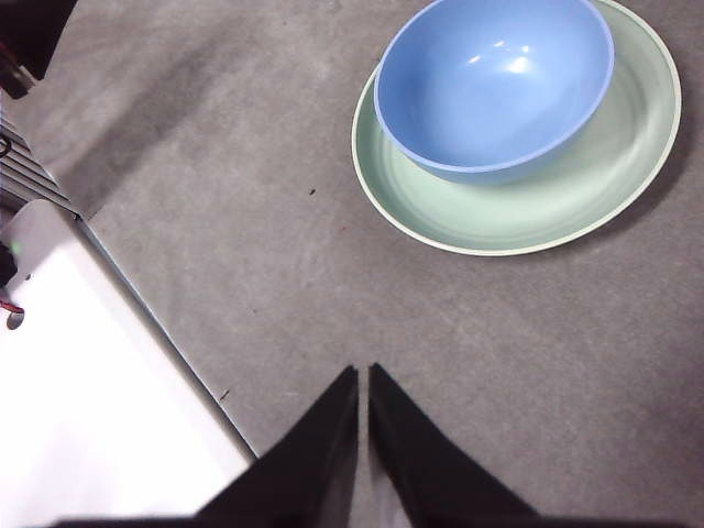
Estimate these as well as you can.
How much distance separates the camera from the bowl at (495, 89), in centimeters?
34.6
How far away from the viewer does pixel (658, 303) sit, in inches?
10.7
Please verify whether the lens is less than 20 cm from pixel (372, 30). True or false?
false
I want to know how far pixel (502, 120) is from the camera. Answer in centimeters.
33.8
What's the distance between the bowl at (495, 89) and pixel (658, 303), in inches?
6.9
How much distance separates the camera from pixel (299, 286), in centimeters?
34.9
